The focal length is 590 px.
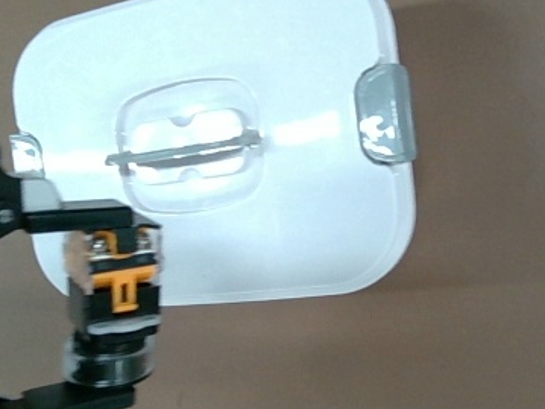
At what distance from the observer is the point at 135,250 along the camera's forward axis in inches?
9.91

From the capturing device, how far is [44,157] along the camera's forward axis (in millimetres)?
514

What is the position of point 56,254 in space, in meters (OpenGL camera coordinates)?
(-0.179, -0.042, -0.516)

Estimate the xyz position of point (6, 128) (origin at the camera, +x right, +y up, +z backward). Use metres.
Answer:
(-0.310, 0.089, -0.735)

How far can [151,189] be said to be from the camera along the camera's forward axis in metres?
0.474

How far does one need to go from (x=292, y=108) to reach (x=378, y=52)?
7.2 centimetres

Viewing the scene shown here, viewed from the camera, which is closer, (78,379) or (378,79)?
(78,379)

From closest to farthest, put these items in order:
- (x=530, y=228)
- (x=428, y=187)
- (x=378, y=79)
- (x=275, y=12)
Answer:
(x=378, y=79)
(x=275, y=12)
(x=530, y=228)
(x=428, y=187)

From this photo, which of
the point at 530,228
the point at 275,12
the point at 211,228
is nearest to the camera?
the point at 275,12

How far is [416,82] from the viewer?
527mm

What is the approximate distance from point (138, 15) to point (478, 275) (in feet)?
1.174

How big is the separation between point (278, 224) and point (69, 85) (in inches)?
8.35

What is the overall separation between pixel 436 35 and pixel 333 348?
12.36 inches

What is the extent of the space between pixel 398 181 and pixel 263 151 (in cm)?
10.1

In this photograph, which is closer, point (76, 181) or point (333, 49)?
point (333, 49)

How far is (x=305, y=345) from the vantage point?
1.941 feet

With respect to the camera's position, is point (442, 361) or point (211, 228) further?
point (442, 361)

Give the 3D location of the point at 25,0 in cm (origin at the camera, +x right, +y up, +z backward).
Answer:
(-27.9, 23.2, -70.9)

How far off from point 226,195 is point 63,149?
155mm

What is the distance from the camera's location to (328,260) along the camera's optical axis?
412 millimetres

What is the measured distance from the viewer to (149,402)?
677mm

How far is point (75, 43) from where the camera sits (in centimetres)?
49.0

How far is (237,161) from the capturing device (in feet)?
1.432
